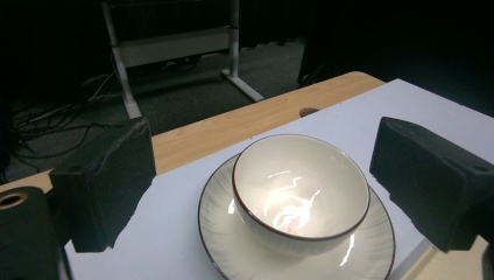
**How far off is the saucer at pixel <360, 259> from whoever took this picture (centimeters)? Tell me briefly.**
Measured from the camera, the saucer at pixel <360, 259> is 22.5 cm away.

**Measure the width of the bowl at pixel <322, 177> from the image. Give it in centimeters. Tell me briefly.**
A grasp on the bowl at pixel <322, 177> requires a jaw opening of about 11.4 cm.

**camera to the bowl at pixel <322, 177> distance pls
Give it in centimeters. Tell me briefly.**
The distance from the camera to the bowl at pixel <322, 177> is 25.2 cm.

